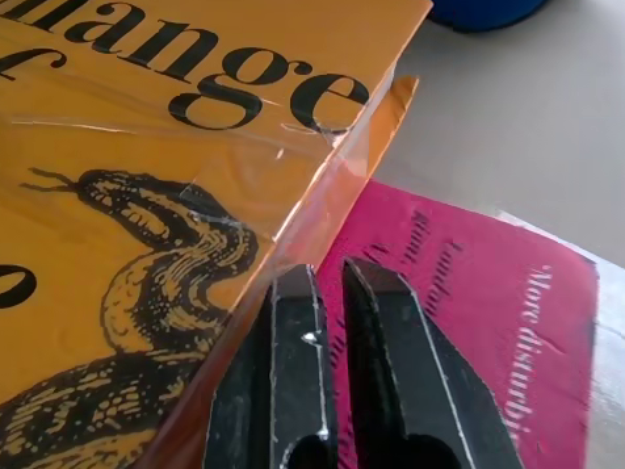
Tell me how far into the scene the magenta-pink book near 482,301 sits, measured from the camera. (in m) around 0.121 meters
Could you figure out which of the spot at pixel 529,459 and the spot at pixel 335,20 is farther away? the spot at pixel 335,20
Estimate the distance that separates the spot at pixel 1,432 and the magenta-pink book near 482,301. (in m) around 0.098 meters
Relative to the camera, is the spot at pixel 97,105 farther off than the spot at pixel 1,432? yes
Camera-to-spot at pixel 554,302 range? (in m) around 0.124 meters
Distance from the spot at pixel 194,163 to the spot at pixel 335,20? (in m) around 0.061 meters
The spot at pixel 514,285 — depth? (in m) around 0.125 meters
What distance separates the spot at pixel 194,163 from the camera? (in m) around 0.111 meters
